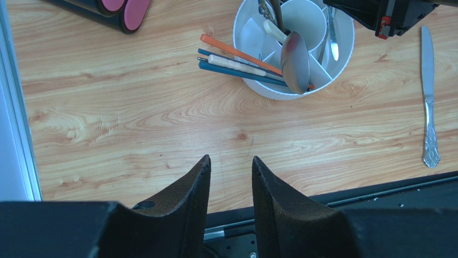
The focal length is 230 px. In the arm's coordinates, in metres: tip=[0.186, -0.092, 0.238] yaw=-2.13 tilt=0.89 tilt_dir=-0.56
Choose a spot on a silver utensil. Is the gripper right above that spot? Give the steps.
Silver utensil: pixel (431, 158)
Spot straight below the gripper: (232, 144)
Offset right in the picture ≈ 0.329 m
Offset up in the picture ≈ -0.019 m
Picture right, in the arm's axes = (cos(yaw), sin(yaw)) = (cos(-2.13), sin(-2.13)) = (-0.531, -0.848)
Picture up, in the arm's axes = (-sin(yaw), cos(yaw)) = (0.848, -0.531)
Move = offset right × picture right + offset up × picture up = 0.329 × (-0.531, -0.848) + (-0.019) × (0.848, -0.531) = (-0.191, -0.269) m
Target = tip + move = (0.186, -0.092) + (-0.191, -0.269) = (-0.005, -0.361) m
Length of the move = √((-0.191)² + (-0.269)²) = 0.330 m
Lined up (within 0.02 m)? 0.330 ≥ 0.02, so no
